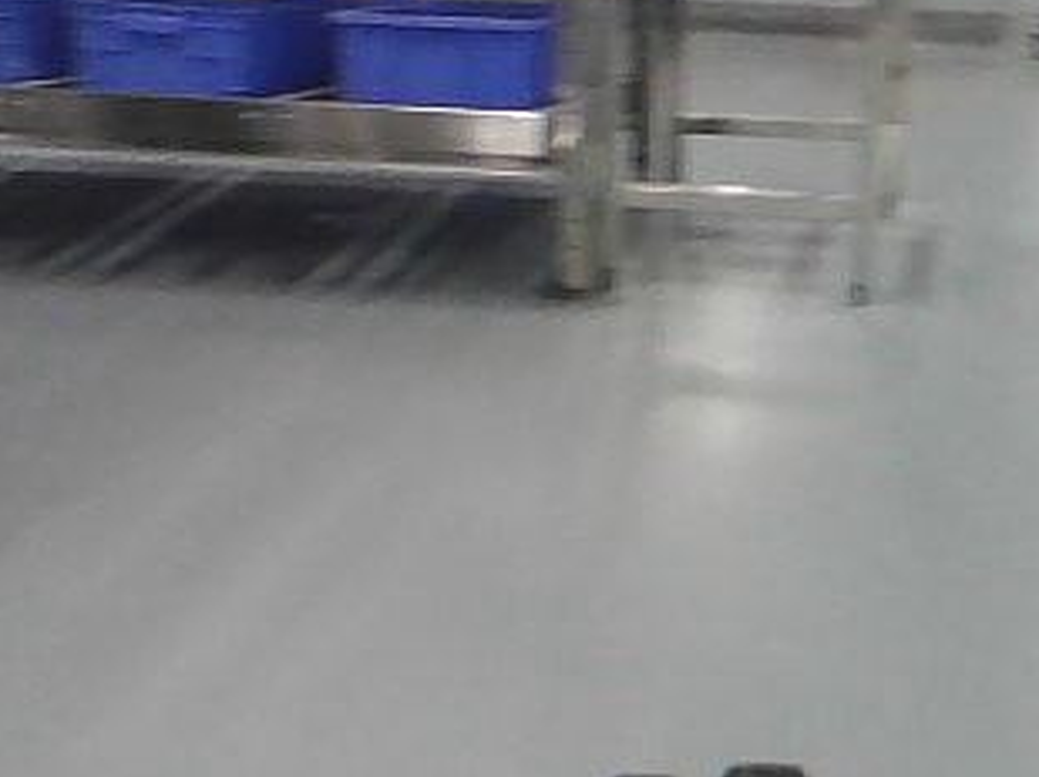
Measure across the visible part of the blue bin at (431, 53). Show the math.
Real size ≈ 36.9 cm
Opposite edges: (334, 53), (553, 53)
Size in pixels = 553 − 334 = 219 px
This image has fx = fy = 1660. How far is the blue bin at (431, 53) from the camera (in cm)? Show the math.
Depth = focal length × real size / size in pixels = 1660 × 36.9 / 219 = 279.7 cm
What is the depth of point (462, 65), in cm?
280.1
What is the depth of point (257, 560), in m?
2.111
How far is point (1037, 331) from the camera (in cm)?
288.0
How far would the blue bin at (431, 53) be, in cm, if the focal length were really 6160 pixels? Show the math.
Depth = focal length × real size / size in pixels = 6160 × 36.9 / 219 = 1037.9 cm
